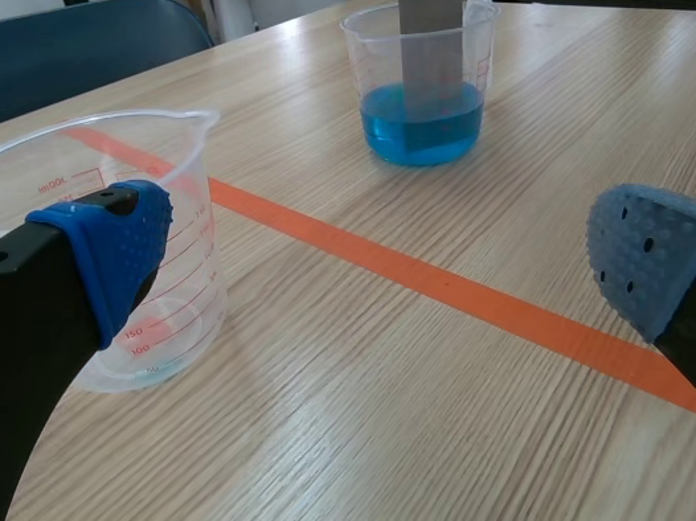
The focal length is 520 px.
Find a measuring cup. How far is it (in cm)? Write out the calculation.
Location: (421, 83)
Edge pixels: (356, 89), (490, 76)
Size in the image = √((490 − 356)² + (89 − 76)²) = 135 px
Physical size ≈ 8.0 cm
Depth = focal length × physical size / size in the image = 520 × 8.0 / 135 = 30.8 cm
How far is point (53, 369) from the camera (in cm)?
7.9
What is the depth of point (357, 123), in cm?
40.0
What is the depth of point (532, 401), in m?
0.18
